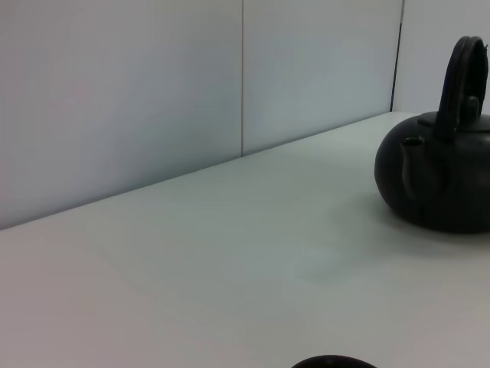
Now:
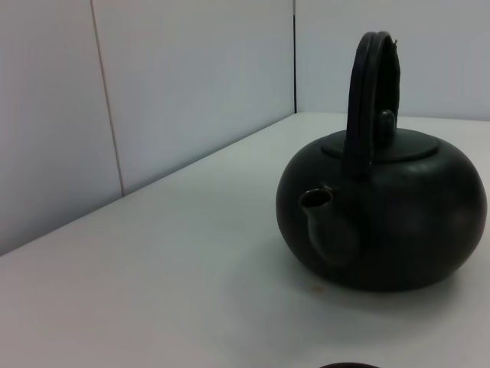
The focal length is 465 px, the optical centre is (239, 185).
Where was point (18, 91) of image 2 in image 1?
[187, 63]
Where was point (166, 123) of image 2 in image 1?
[282, 103]
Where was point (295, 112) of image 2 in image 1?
[390, 110]
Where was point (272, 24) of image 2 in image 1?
[380, 29]
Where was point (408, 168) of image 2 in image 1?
[485, 137]
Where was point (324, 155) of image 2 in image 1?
[419, 124]
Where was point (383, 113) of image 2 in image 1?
[470, 98]
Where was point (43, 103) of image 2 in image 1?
[201, 75]
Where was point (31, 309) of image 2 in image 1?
[190, 212]
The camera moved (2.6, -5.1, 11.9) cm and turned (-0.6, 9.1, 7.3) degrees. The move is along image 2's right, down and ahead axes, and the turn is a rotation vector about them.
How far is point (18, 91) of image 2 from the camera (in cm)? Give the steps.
Same point in image 1: (187, 63)
Lens distortion: small
Without the rotation = (187, 63) rotated by (0.6, -9.1, -7.3) degrees = (94, 66)
Disparity in x = 94 - 18 = 76 px
Pixels from centre = 94 - 239 = -145 px
Depth = (focal length · move right - pixels from centre · move ahead) / disparity = (465 · 2.6 - (-145) · 11.9) / 76 = (1209 - (-1725.5)) / 76 = 2934.5 / 76 = 38.6 cm
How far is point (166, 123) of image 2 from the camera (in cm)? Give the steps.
Same point in image 1: (282, 103)
Lens distortion: small
Without the rotation = (282, 103) rotated by (0.6, -9.1, -7.3) degrees = (197, 98)
Disparity in x = 197 - 166 = 31 px
Pixels from centre = 197 - 239 = -42 px
Depth = (focal length · move right - pixels from centre · move ahead) / disparity = (465 · 2.6 - (-42) · 11.9) / 31 = (1209 - (-499.8)) / 31 = 1708.8 / 31 = 55.1 cm
